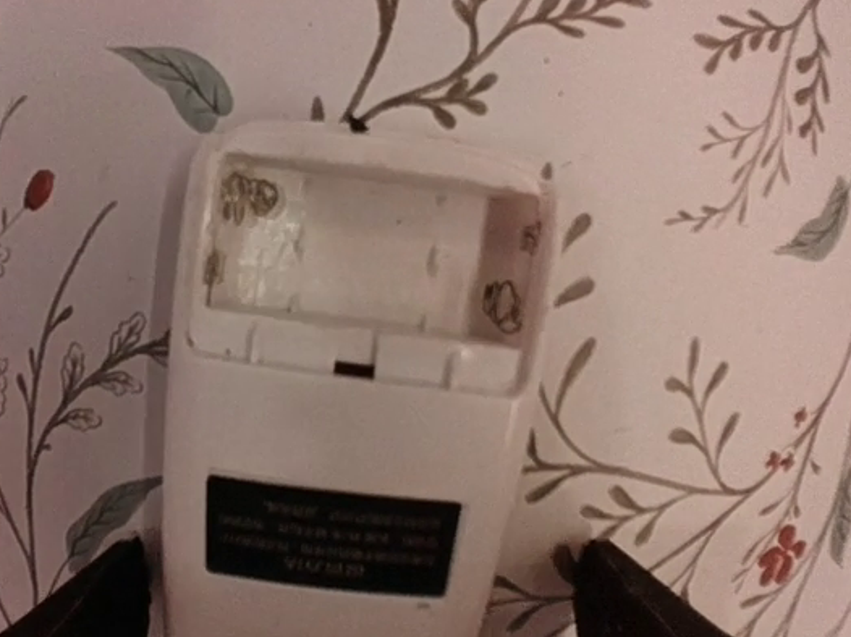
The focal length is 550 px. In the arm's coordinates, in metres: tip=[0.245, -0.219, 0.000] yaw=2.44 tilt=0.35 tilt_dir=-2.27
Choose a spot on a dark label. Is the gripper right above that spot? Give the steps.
Dark label: at (279, 534)
Spot straight below the gripper: (361, 576)
Offset right in the image ~ -0.012 m
Offset up in the image ~ 0.017 m
Image right, in the arm's axes = (cos(yaw), sin(yaw)) = (cos(2.44), sin(2.44)) = (-0.764, 0.645)
Image up, in the arm's axes = (-sin(yaw), cos(yaw)) = (-0.645, -0.764)
Move = offset right * image right + offset up * image up = -0.012 * (-0.764, 0.645) + 0.017 * (-0.645, -0.764) = (-0.002, -0.021) m
New position = tip + move = (0.245, -0.219) + (-0.002, -0.021) = (0.243, -0.240) m
Length of the move = sqrt((-0.002)**2 + (-0.021)**2) = 0.021 m
Lined up (within 0.02 m)? 0.021 >= 0.02, so no
